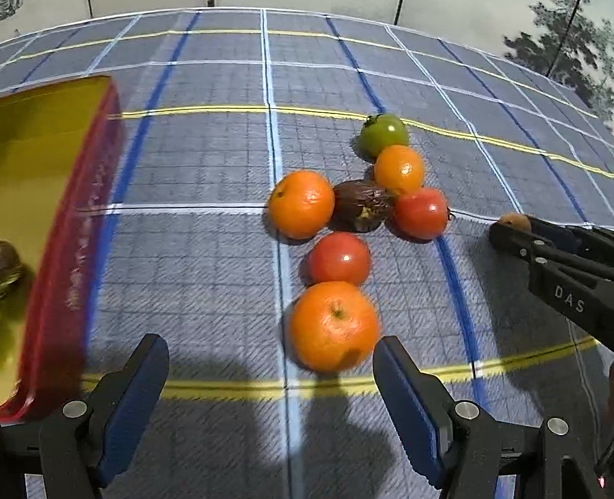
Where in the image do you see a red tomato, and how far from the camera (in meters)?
(338, 258), 0.166 meters

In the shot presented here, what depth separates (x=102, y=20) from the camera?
1.361ft

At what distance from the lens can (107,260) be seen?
17.0cm

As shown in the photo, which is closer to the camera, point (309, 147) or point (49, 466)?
point (49, 466)

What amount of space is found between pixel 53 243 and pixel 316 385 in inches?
5.35

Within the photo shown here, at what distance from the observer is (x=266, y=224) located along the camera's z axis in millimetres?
203

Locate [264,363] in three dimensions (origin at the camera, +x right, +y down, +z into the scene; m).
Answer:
(-0.019, 0.053, 0.155)

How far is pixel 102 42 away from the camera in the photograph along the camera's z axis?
35.2 cm

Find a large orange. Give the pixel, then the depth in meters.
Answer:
[334,325], 0.139 meters

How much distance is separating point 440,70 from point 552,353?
15.29 inches

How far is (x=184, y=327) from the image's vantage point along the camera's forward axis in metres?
0.158

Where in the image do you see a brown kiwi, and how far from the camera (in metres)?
[515, 221], 0.211 metres

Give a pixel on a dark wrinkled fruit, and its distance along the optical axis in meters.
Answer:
(361, 203), 0.187 meters

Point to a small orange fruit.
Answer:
[400, 169]

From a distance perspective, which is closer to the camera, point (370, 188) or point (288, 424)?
point (288, 424)

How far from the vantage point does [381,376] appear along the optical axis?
10.6 centimetres

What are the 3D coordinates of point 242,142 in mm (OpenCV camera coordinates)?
(-47, -80, 244)

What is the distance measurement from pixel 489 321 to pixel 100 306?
0.724 feet

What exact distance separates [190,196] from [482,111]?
1.150ft

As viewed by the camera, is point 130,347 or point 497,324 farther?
point 497,324

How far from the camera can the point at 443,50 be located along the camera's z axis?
1.564 ft

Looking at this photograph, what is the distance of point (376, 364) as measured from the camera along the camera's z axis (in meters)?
0.111
